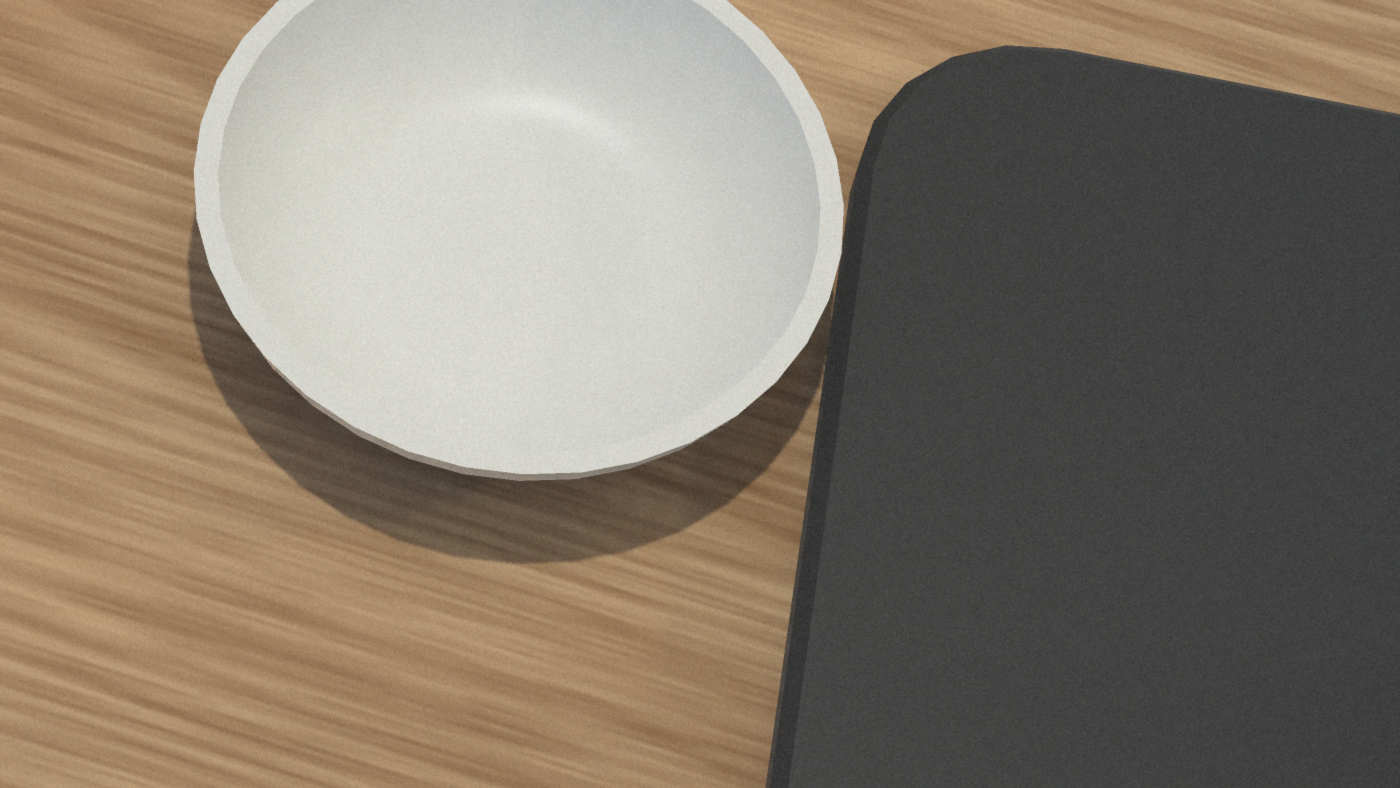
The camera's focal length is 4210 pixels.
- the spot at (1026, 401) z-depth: 53.6 centimeters
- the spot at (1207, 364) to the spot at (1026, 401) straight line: 2.5 centimeters
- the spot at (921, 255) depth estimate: 54.5 centimeters
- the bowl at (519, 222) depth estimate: 54.6 centimeters
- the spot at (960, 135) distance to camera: 55.5 centimeters
